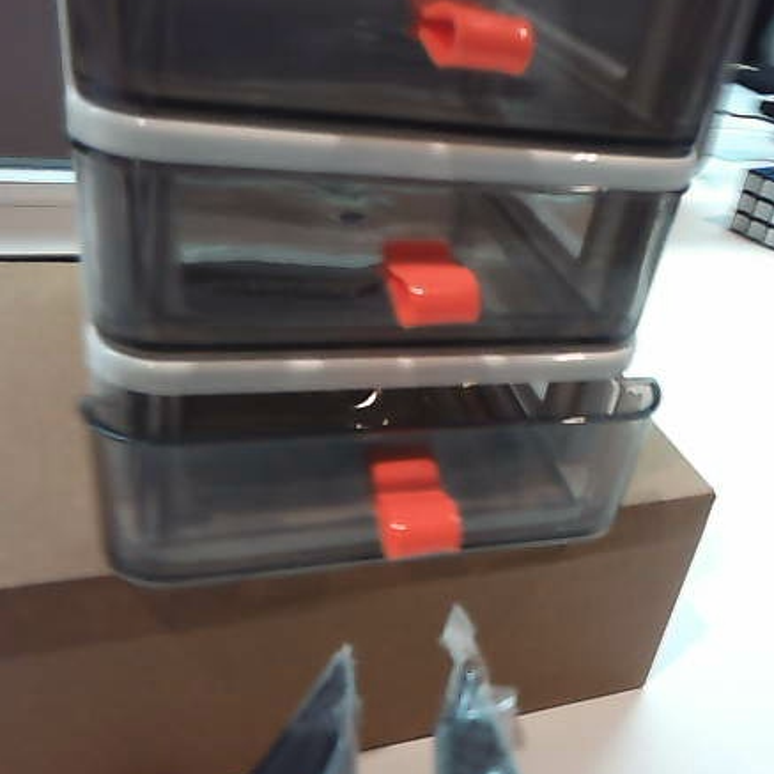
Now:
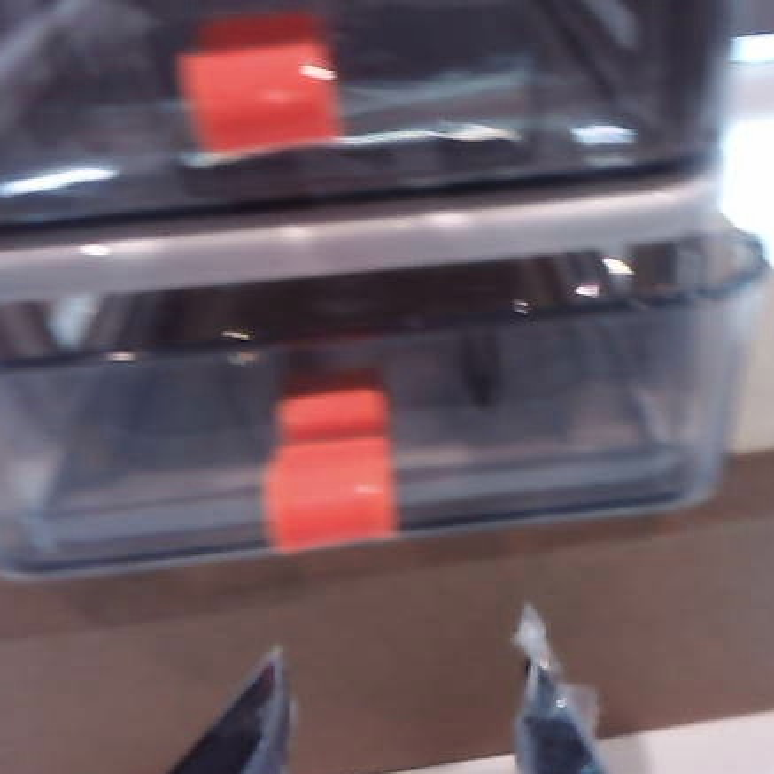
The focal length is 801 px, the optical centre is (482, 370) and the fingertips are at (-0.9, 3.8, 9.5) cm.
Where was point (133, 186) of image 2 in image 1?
[311, 327]
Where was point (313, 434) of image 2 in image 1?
[396, 486]
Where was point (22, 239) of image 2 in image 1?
[229, 354]
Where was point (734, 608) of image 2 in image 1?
[596, 615]
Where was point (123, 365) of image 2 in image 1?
[271, 439]
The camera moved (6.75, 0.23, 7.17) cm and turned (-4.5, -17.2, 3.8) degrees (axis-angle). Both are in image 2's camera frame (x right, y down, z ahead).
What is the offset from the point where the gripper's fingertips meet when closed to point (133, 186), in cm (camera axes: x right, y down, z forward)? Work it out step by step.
Same point in image 1: (311, 327)
Lens distortion: small
With the camera's turn undone = (311, 327) rotated by (4.5, 17.2, -3.8) degrees = (549, 268)
Shift in x = 549 - 133 = 416 px
Pixels from centre = 549 - 482 = 67 px
Depth = (focal length * move right - pixels from centre * move ahead) / shift = (801 * 6.75 - 67 * 7.17) / 416 = (5406.75 - 480.39) / 416 = 4926.36 / 416 = 11.8 cm
Right of the camera = (x - centre x) * depth / focal length = (133 - 482) * 11.8 / 801 = -5.1 cm
Down from the camera = (y - centre y) * depth / focal length = (186 - 370) * 11.8 / 801 = -2.7 cm
Offset = (right, down, depth) - fingertips = (-5.1, -2.7, 11.8) - (-0.9, 3.8, 9.5) = (-4.2, -6.5, 2.3) cm
Between the fingers? no
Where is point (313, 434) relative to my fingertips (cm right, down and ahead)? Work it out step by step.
Same point in image 1: (396, 486)
Lens distortion: small
With the camera's turn undone = (396, 486) rotated by (4.5, 17.2, -3.8) degrees = (644, 421)
Shift in x = 644 - 313 = 331 px
Pixels from centre = 644 - 482 = 162 px
Depth = (focal length * move right - pixels from centre * move ahead) / shift = (801 * 6.75 - 162 * 7.17) / 331 = (5406.75 - 1161.54) / 331 = 4245.21 / 331 = 12.8 cm
Right of the camera = (x - centre x) * depth / focal length = (313 - 482) * 12.8 / 801 = -2.7 cm
Down from the camera = (y - centre y) * depth / focal length = (434 - 370) * 12.8 / 801 = 1.0 cm
Offset = (right, down, depth) - fingertips = (-2.7, 1.0, 12.8) - (-0.9, 3.8, 9.5) = (-1.8, -2.8, 3.3) cm
Between the fingers? no
